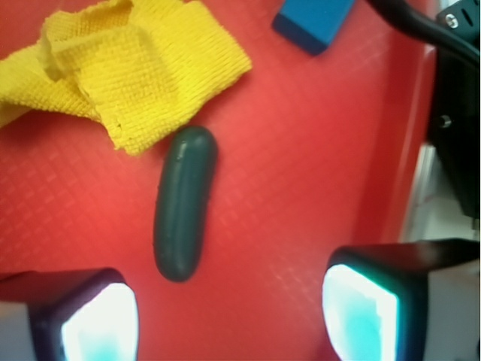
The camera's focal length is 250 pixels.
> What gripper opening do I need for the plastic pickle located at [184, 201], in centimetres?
Around 2.3 cm, I'd say.
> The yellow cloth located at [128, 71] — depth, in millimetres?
Close to 83 mm.
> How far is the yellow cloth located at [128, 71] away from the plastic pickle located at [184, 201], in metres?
Close to 0.058 m.
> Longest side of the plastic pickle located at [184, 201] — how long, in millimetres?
It measures roughly 75 mm.
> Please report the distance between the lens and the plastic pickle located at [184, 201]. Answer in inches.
Its depth is about 4.5 in.
